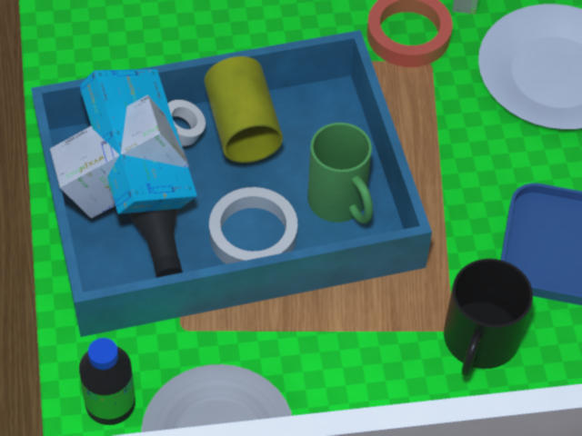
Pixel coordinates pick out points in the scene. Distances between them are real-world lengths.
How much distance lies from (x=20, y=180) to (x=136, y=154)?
1309mm

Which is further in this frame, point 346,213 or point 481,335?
point 346,213

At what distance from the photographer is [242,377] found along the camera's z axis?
1.744 m

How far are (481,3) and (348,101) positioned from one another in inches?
9.48

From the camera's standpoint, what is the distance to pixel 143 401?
1.742 m

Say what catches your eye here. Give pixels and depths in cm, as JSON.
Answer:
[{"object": "bottle", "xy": [107, 382], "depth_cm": 165.6}]

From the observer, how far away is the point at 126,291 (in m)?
1.732

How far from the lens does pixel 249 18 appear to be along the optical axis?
80.66 inches

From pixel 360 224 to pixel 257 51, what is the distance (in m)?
0.245

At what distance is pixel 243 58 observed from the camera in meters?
1.883

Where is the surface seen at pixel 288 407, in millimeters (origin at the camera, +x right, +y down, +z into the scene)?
(-2, 203, 1722)

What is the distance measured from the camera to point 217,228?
1.837 m

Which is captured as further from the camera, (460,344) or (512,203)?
(512,203)

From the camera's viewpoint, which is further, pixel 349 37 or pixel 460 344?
pixel 349 37

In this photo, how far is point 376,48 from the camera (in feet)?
6.603

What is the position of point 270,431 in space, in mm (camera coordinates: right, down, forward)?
(-16, 164, 1239)

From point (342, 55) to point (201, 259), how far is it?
0.318 m

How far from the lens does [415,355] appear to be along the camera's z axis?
1783mm
